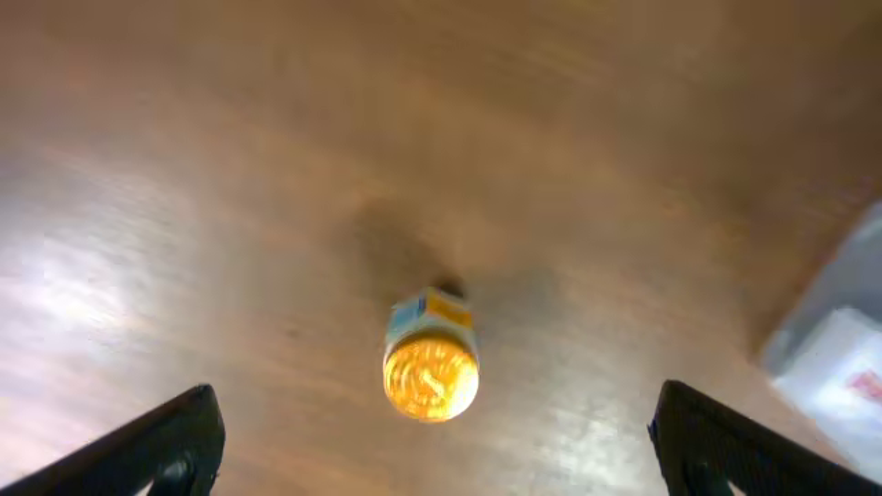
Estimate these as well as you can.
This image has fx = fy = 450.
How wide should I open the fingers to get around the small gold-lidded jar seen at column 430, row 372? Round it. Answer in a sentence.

The small gold-lidded jar seen at column 430, row 372 is roughly 4 centimetres across.

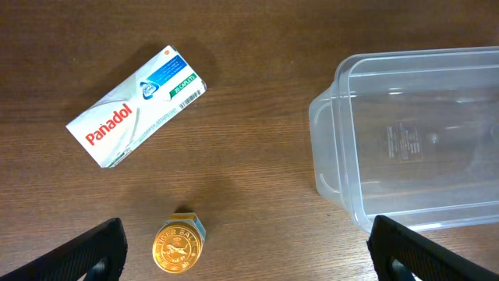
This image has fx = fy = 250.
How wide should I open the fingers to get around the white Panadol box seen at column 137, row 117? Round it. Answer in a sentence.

The white Panadol box seen at column 137, row 117 is roughly 5 centimetres across.

